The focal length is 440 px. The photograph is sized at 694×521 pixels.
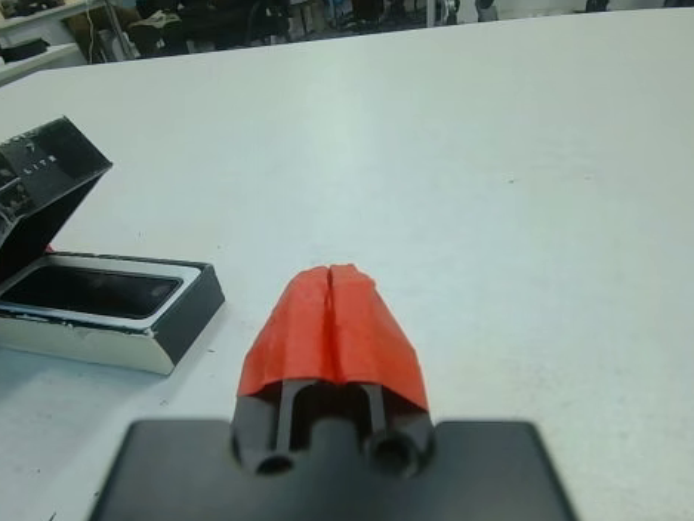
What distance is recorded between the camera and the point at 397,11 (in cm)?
252.9

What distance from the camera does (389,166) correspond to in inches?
10.96

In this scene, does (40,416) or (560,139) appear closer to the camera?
(40,416)

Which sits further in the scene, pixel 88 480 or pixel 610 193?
pixel 610 193

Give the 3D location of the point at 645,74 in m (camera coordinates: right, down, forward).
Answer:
(0.206, -0.127, 0.331)

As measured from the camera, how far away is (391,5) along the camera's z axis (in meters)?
2.53

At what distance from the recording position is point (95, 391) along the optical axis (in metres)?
0.17

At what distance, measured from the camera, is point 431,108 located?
339 mm

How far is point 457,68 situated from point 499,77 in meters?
0.04

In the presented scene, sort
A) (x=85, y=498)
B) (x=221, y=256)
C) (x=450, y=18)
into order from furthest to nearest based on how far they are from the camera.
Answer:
(x=450, y=18) → (x=221, y=256) → (x=85, y=498)

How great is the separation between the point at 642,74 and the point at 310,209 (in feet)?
0.85

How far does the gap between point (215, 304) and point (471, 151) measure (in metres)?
0.18

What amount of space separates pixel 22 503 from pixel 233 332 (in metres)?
0.09

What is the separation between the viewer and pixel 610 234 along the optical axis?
7.65 inches

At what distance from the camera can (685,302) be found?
15.8cm

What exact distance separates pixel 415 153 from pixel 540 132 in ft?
0.25

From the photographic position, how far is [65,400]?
6.44 inches

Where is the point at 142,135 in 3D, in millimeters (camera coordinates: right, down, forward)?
(-179, -109, 397)

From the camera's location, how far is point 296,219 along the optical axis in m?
0.24

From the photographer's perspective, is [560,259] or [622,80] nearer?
[560,259]

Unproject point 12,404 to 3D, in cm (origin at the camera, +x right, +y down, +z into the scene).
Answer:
(-13.4, 5.7, 16.5)

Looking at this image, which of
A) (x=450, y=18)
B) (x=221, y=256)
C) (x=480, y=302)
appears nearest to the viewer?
(x=480, y=302)
